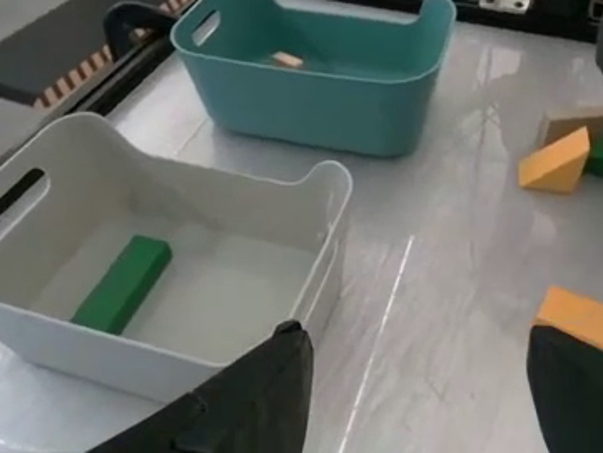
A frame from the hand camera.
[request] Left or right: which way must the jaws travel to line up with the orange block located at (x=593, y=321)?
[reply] right
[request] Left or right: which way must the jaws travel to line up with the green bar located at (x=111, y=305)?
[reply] left
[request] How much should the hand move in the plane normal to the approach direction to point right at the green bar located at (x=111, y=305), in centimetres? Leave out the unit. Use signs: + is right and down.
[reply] -17.7, 9.2
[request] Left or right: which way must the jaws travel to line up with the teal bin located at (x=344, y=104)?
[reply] left
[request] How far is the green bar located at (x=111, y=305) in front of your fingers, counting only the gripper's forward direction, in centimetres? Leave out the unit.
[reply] 21.0
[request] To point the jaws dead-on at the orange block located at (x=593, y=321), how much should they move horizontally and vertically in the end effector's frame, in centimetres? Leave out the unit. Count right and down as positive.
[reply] 12.3, 9.6
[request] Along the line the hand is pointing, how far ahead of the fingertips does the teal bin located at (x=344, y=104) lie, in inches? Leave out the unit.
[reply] 12.6
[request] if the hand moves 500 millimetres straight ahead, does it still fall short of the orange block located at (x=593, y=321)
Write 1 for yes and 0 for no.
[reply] 0
